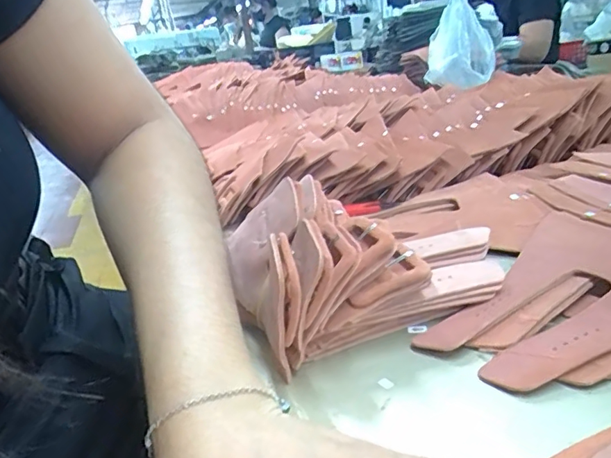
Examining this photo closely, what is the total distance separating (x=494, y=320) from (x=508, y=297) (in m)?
0.025

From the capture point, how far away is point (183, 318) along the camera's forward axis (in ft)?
0.798

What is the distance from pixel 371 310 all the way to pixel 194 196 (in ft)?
0.404

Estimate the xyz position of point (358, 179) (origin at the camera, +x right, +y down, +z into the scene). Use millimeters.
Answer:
(54, -51, 527)

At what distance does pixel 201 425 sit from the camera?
20.9cm

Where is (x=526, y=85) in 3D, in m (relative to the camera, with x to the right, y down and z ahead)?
(0.273, -0.177, 0.637)

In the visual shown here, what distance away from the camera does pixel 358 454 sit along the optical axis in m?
0.203

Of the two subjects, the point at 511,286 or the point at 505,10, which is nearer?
the point at 511,286

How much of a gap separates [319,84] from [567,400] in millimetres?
913

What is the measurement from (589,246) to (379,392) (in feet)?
0.668

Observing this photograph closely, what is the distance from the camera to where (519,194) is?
1.540 ft

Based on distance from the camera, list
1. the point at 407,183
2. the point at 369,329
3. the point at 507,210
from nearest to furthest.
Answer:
the point at 369,329, the point at 507,210, the point at 407,183

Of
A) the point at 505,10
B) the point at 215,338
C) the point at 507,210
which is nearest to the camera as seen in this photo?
the point at 215,338

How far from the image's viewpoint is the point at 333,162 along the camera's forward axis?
530 mm

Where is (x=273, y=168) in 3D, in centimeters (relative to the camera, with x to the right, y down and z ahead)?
(-3.3, -6.2, 53.6)

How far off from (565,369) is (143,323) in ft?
0.699

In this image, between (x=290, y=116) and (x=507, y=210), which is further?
(x=290, y=116)

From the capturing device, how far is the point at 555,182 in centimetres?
47.9

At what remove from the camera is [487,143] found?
0.543 meters

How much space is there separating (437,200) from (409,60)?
0.726 meters

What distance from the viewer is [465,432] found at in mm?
244

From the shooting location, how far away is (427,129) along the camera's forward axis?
1.997ft
